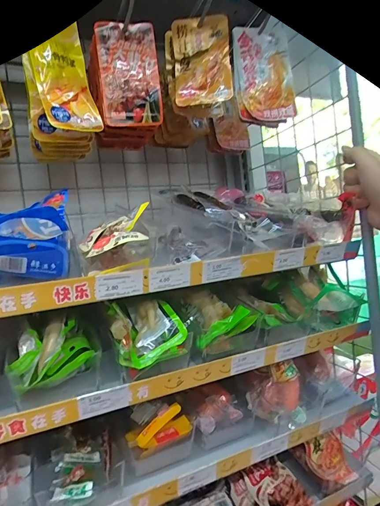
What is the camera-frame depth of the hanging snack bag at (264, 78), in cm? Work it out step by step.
Edges: (255, 27), (269, 126)
True span parallel to the image plane ≈ 17.2 cm
Apparent span = √((269 - 255)² + (126 - 27)²) = 100 px
Focal length ≈ 330 px
Depth = focal length · true span / apparent span = 330 · 17.2 / 100 = 56.8 cm
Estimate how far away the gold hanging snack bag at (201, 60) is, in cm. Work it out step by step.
Edges: (197, 17), (204, 105)
True span parallel to the image plane ≈ 13.7 cm
Apparent span = √((204 - 197)² + (105 - 17)²) = 88 px
Depth = focal length · true span / apparent span = 330 · 13.7 / 88 = 51.4 cm
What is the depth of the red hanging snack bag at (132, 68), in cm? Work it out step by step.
Edges: (121, 23), (133, 127)
True span parallel to the image plane ≈ 16.3 cm
Apparent span = √((133 - 121)² + (127 - 23)²) = 105 px
Depth = focal length · true span / apparent span = 330 · 16.3 / 105 = 51.2 cm
